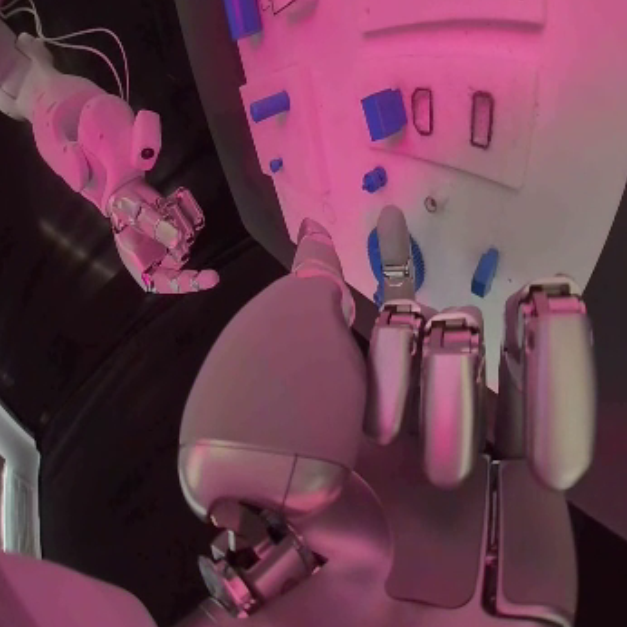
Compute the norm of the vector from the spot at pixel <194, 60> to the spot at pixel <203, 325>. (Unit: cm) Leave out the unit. 60.1
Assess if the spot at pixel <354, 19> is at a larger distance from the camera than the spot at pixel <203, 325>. No.
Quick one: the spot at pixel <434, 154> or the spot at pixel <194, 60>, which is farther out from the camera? spot at pixel <194, 60>
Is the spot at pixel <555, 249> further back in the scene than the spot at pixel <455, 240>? No.
